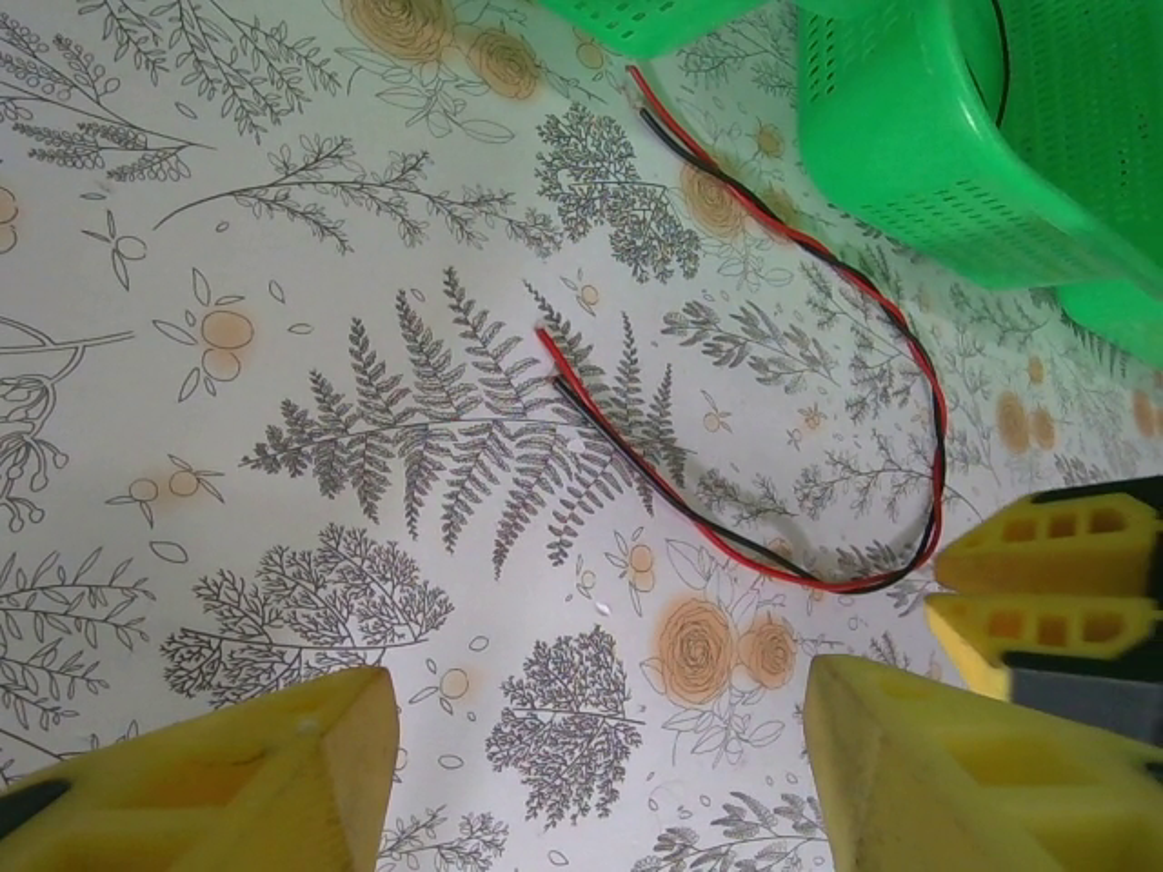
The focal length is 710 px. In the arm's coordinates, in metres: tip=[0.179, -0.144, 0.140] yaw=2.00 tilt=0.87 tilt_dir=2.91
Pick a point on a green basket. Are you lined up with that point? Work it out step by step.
Green basket: at (1047, 198)
Where the gripper would land if lowered vertically: (331, 639)
Error right in the picture ≈ 0.239 m
Error up in the picture ≈ 0.159 m
Picture right, in the arm's axes = (cos(yaw), sin(yaw)) = (cos(2.00), sin(2.00)) = (-0.416, 0.909)
Picture up, in the arm's axes = (-sin(yaw), cos(yaw)) = (-0.909, -0.416)
Move = error right × picture right + error up × picture up = 0.239 × (-0.416, 0.909) + 0.159 × (-0.909, -0.416) = (-0.244, 0.151) m
New position = tip + move = (0.179, -0.144) + (-0.244, 0.151) = (-0.065, 0.007) m
Length of the move = √((-0.244)² + 0.151²) = 0.287 m
Lined up (within 0.02 m)? 0.287 ≥ 0.02, so no
